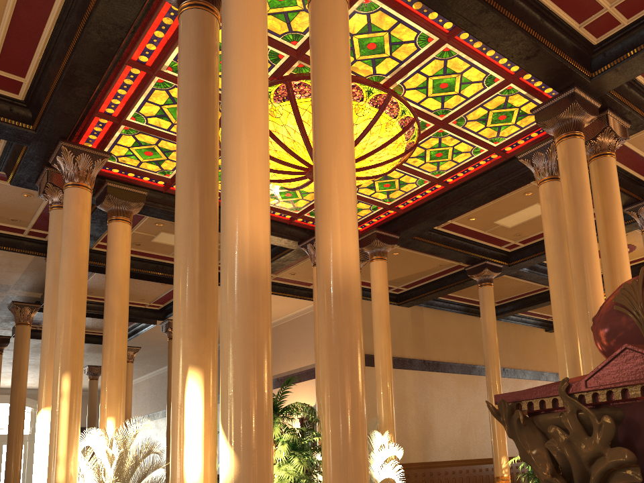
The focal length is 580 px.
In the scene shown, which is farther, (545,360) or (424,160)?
(545,360)

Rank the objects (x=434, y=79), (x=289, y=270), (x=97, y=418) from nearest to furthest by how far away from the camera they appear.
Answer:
(x=434, y=79), (x=289, y=270), (x=97, y=418)

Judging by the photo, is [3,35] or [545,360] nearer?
[3,35]

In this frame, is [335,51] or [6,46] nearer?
[335,51]

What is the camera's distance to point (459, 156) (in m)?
9.78

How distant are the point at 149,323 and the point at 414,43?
13.1 metres

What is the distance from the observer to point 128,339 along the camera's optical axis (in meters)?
19.9

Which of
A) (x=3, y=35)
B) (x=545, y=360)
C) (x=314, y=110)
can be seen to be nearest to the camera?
(x=314, y=110)

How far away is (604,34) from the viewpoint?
7.27 metres

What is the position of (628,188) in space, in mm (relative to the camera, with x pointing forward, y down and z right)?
(10580, -970, 5562)

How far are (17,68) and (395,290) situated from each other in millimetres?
11120

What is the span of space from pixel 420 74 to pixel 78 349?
222 inches

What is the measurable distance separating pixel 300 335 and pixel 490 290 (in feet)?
22.8

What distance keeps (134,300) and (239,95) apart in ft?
43.3

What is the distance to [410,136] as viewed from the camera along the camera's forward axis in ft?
29.1

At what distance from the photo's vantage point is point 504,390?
1880cm

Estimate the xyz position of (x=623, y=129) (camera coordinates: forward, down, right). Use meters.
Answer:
(8.29, -1.56, 4.21)

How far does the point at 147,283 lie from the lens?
15.3m

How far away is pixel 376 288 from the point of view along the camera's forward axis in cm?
1150

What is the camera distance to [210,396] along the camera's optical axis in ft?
14.6

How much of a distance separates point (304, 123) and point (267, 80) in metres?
3.41

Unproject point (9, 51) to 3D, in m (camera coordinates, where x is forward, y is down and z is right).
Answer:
(7.46, -2.09, -3.56)

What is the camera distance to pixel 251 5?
483 centimetres
